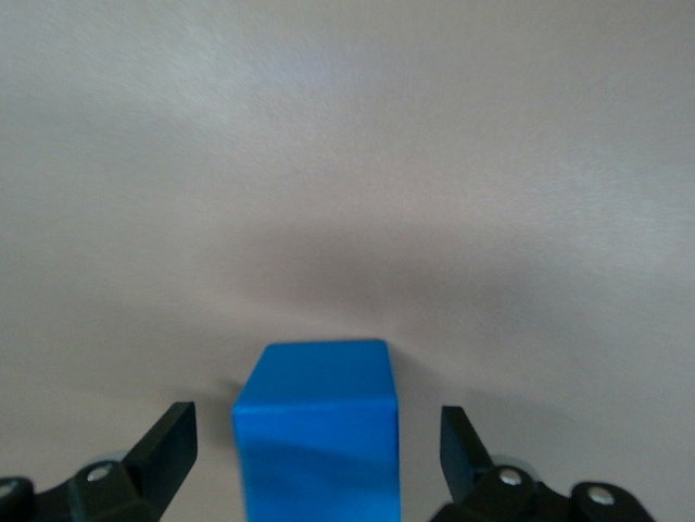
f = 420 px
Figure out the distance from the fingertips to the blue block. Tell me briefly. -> That's about 3.9 cm.
